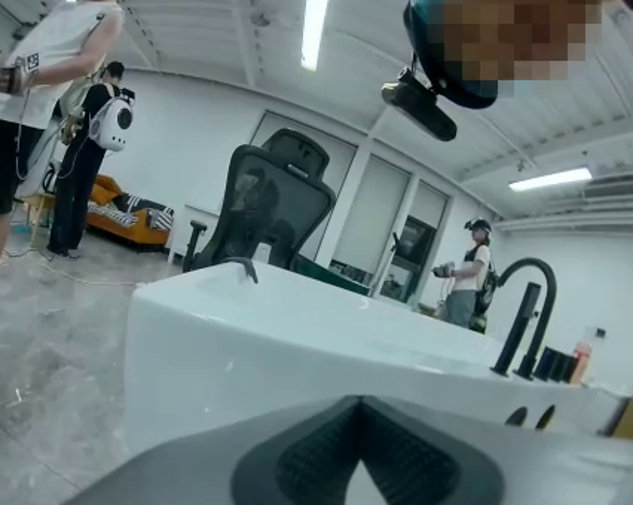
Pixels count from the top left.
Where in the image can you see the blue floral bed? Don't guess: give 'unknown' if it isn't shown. unknown
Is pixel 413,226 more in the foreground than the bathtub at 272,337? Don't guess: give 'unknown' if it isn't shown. No.
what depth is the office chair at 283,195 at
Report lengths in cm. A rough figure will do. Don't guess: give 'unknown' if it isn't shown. Approx. 99 centimeters.
